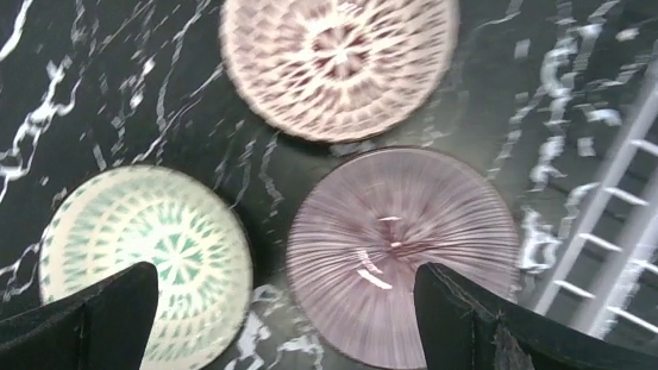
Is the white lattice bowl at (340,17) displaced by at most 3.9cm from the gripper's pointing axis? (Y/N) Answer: Y
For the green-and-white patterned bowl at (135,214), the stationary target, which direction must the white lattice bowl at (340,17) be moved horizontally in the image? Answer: Left
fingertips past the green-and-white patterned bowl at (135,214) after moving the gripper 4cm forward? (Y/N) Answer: N
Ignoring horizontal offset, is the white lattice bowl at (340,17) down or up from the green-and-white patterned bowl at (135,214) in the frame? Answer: Up
